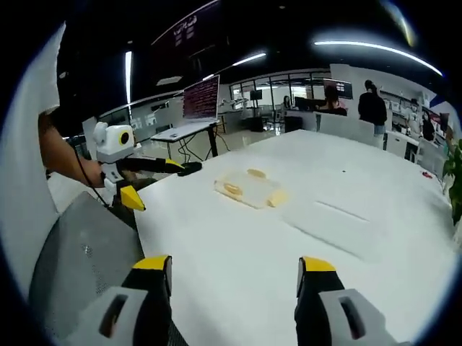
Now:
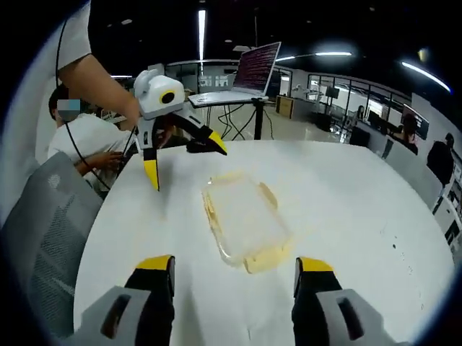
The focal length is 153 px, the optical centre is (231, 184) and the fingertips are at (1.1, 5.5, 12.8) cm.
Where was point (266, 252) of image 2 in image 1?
[275, 194]
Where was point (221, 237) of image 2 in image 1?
[246, 201]
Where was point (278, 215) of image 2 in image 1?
[268, 181]
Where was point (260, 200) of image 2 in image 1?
[252, 179]
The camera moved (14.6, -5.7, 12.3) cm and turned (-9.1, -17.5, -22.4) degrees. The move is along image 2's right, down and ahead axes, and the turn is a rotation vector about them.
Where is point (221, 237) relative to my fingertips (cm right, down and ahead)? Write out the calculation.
Same point in image 1: (246, 201)
Lens distortion: small
With the camera's turn undone = (246, 201) rotated by (9.1, 17.5, 22.4) degrees = (291, 192)
Disparity in x = 291 - 221 = 70 px
Pixels from centre = 291 - 231 = 60 px
Depth = (focal length * move right - pixels from centre * move ahead) / disparity = (153 * 14.6 - 60 * 12.3) / 70 = (2233.8 - 738) / 70 = 1495.8 / 70 = 21.4 cm
Right of the camera ≈ -1.6 cm
Down from the camera ≈ 7.7 cm
From the fingertips = (right, down, depth) - fingertips = (-1.6, 7.7, 21.4) - (1.1, 5.5, 12.8) = (-2.7, 2.2, 8.6) cm
Between the fingers? no
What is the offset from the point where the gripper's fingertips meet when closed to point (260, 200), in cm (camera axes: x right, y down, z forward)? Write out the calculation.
Same point in image 1: (252, 179)
Lens distortion: small
With the camera's turn undone = (252, 179) rotated by (9.1, 17.5, 22.4) degrees = (308, 172)
Disparity in x = 308 - 260 = 48 px
Pixels from centre = 308 - 231 = 77 px
Depth = (focal length * move right - pixels from centre * move ahead) / disparity = (153 * 14.6 - 77 * 12.3) / 48 = (2233.8 - 947.1) / 48 = 1286.7 / 48 = 26.8 cm
Right of the camera = (x - centre x) * depth / focal length = (260 - 231) * 26.8 / 153 = 5.1 cm
Down from the camera = (y - centre y) * depth / focal length = (200 - 184) * 26.8 / 153 = 2.8 cm
From the fingertips = (right, down, depth) - fingertips = (5.1, 2.8, 26.8) - (1.1, 5.5, 12.8) = (4.0, -2.7, 14.0) cm
Between the fingers? no
